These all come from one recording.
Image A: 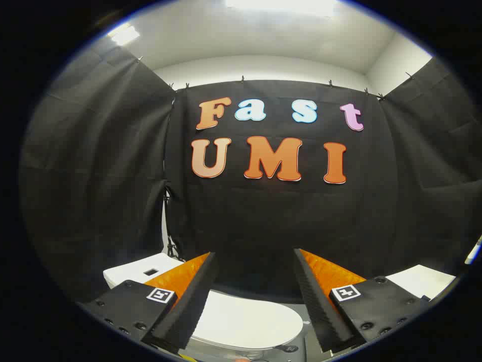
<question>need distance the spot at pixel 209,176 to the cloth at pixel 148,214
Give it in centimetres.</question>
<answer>62 cm</answer>
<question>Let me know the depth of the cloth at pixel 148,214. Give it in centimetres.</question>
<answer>115 cm</answer>
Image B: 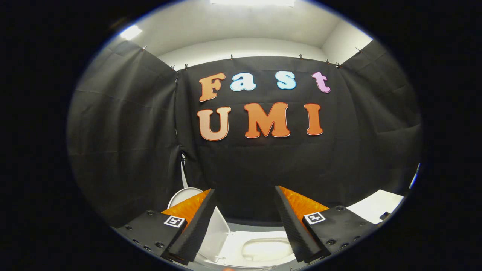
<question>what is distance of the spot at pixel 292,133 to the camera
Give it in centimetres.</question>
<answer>99 cm</answer>
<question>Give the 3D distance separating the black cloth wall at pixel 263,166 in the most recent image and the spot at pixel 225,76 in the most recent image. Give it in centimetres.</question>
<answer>104 cm</answer>
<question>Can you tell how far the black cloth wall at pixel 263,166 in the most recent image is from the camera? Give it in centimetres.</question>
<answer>103 cm</answer>
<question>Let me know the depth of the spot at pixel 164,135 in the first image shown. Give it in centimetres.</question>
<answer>130 cm</answer>
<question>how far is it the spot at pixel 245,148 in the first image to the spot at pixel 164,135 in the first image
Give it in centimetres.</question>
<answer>76 cm</answer>
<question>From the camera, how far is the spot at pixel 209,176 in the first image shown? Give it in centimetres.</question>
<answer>121 cm</answer>
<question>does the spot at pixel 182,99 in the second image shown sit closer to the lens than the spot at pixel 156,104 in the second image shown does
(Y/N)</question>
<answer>N</answer>
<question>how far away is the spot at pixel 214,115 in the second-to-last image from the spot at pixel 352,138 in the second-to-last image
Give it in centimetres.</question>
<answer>108 cm</answer>
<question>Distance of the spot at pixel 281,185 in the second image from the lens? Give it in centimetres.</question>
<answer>101 cm</answer>
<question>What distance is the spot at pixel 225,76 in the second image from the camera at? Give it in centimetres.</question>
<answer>106 cm</answer>
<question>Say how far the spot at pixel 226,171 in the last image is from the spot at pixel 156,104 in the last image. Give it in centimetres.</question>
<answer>100 cm</answer>
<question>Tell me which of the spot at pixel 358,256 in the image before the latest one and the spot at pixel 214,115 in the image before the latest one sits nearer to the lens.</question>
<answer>the spot at pixel 358,256 in the image before the latest one</answer>
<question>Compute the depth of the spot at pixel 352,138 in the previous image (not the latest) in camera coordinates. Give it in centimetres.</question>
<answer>97 cm</answer>
